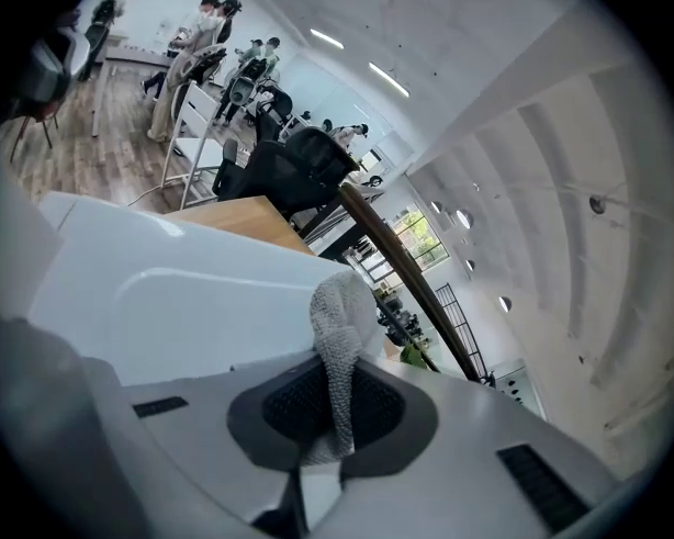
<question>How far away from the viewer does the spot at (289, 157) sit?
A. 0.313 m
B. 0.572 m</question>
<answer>B.</answer>
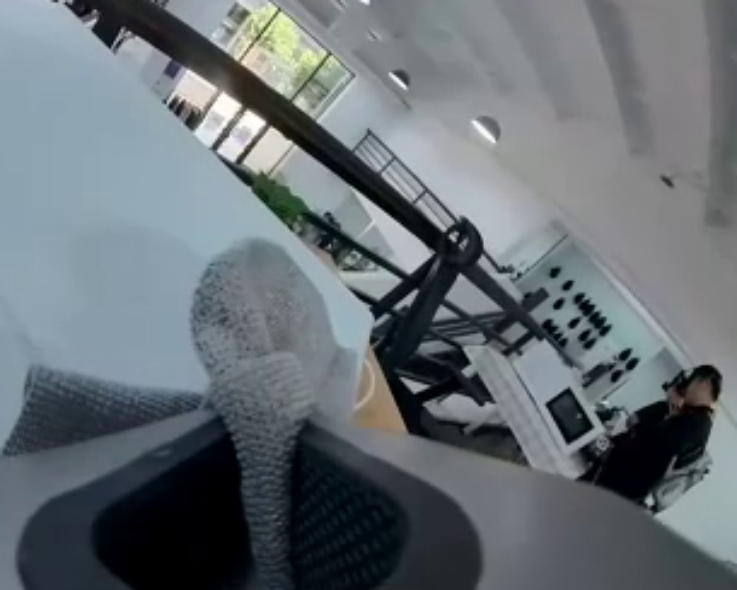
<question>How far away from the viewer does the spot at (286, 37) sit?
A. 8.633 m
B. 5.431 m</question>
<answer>B.</answer>
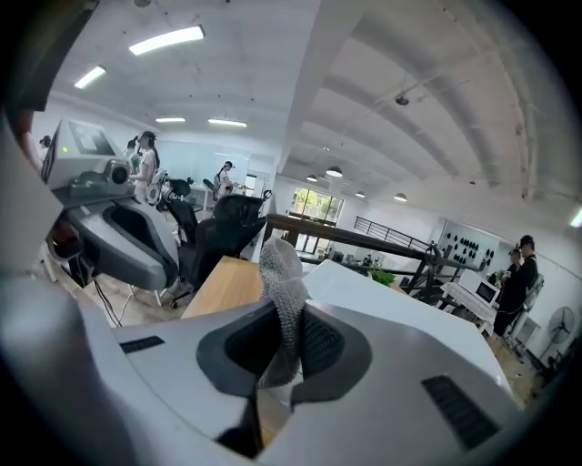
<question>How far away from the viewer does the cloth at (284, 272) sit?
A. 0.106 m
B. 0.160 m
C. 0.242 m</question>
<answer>A.</answer>
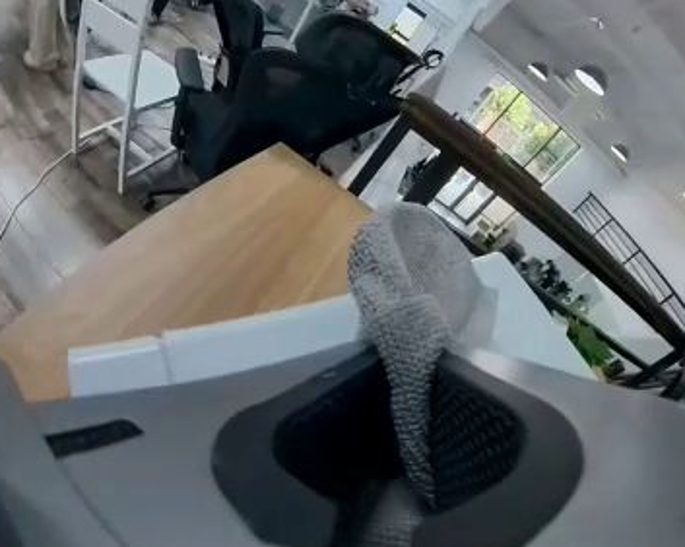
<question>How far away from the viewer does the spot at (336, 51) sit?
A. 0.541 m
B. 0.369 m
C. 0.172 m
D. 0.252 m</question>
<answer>A.</answer>
